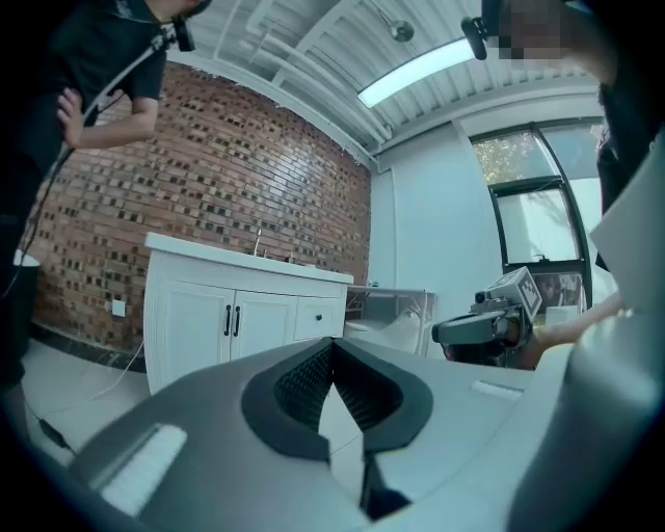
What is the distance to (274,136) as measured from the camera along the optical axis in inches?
45.31

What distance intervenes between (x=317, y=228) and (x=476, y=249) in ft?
4.805

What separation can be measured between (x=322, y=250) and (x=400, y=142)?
77.45 inches

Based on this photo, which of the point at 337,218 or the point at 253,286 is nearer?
the point at 253,286

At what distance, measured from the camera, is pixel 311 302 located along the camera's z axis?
0.796 m

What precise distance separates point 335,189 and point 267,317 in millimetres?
1485

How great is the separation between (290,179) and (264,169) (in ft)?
0.792

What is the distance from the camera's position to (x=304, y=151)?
1.377 m

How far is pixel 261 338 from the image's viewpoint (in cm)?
61.6

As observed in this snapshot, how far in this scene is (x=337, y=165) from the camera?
168.2cm

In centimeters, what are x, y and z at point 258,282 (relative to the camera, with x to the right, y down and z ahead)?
(-32.0, 7.7, 62.6)

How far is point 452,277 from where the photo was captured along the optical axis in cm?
122.1

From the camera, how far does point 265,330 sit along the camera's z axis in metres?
0.632

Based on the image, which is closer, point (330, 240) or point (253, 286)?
point (253, 286)

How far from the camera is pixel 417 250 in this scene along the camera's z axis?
1514mm

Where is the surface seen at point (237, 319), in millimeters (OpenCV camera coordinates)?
(-378, 219, 543)

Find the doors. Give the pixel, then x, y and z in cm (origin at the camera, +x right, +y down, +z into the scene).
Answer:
[198, 327], at (-50.8, 24.1, 46.1)
